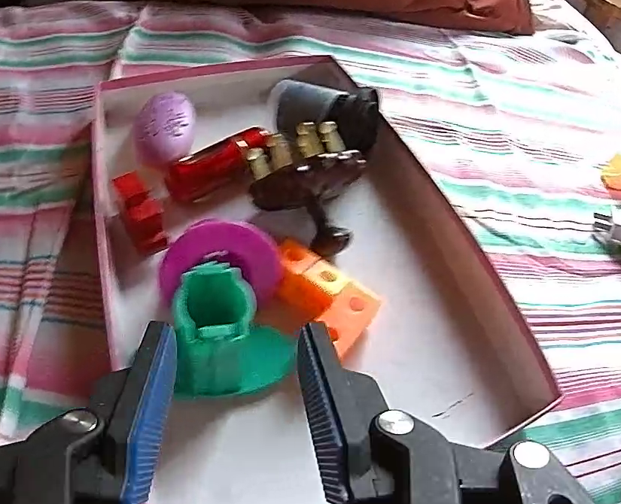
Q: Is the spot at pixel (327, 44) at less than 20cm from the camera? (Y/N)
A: N
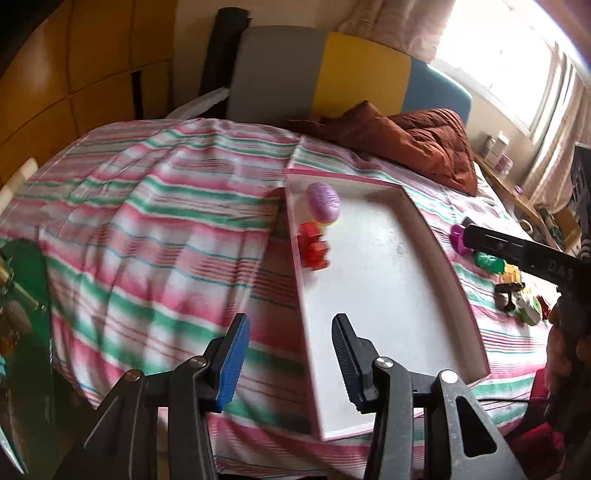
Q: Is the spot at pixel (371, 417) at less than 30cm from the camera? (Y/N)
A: Y
